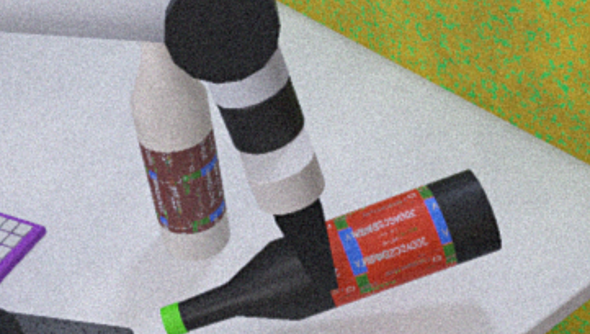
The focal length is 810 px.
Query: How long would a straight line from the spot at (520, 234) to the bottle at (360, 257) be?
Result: 24.8 centimeters.
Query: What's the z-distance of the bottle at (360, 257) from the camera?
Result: 69.5 centimeters.
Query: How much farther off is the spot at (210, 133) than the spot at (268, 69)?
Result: 20.0 centimeters.
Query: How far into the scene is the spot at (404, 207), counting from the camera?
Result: 70.7 centimeters.
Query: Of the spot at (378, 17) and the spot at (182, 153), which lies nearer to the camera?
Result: The spot at (182, 153).
